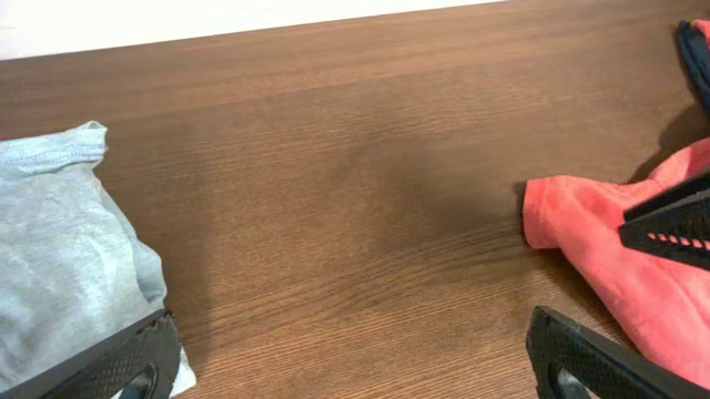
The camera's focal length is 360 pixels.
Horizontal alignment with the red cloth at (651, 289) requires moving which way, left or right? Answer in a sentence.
To line up with the red cloth at (651, 289), the gripper must shift right.
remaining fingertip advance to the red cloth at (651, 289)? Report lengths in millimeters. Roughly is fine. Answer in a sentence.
In the gripper's forward direction, the gap from the tips to the red cloth at (651, 289) measures 153 millimeters.
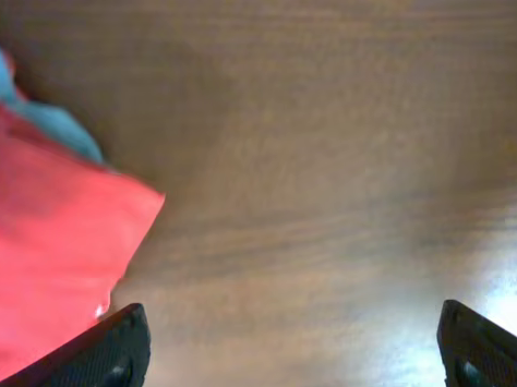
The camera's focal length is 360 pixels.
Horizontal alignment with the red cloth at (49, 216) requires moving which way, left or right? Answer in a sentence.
To line up with the red cloth, the gripper must shift left.
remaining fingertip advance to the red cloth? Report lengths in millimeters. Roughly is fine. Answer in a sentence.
In the gripper's forward direction, the gap from the tips to the red cloth measures 67 millimeters.
